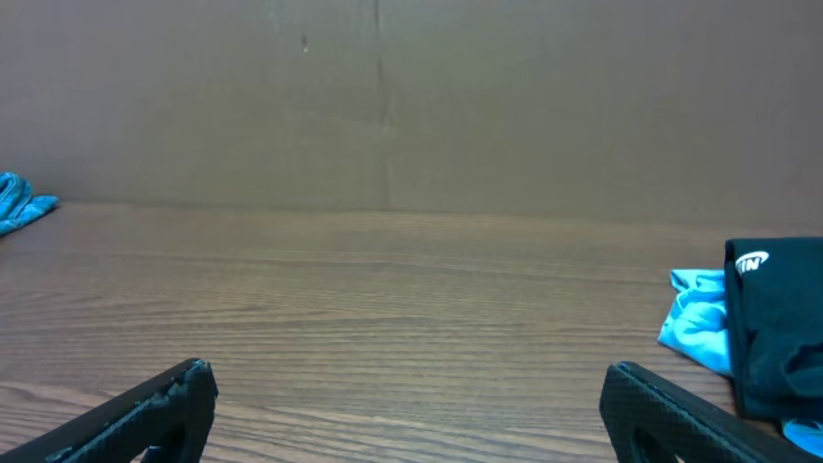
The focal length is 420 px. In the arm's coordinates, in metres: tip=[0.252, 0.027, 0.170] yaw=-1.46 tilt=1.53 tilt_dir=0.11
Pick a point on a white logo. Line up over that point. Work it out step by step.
White logo: pixel (750, 261)
Spot straight below the gripper: below the image
Offset right in the image ~ 0.289 m
Offset up in the image ~ 0.235 m
Image right, in the arm's axes = (cos(yaw), sin(yaw)) = (cos(-1.46), sin(-1.46)) = (0.111, -0.994)
Image up, in the arm's axes = (-sin(yaw), cos(yaw)) = (0.994, 0.111)
Move = offset right * image right + offset up * image up = 0.289 * (0.111, -0.994) + 0.235 * (0.994, 0.111) = (0.266, -0.261) m
Target = tip + move = (0.252, 0.027) + (0.266, -0.261) = (0.518, -0.234) m
Length of the move = sqrt(0.266**2 + (-0.261)**2) = 0.373 m
Lined up already (within 0.02 m)? 0.373 >= 0.02, so no
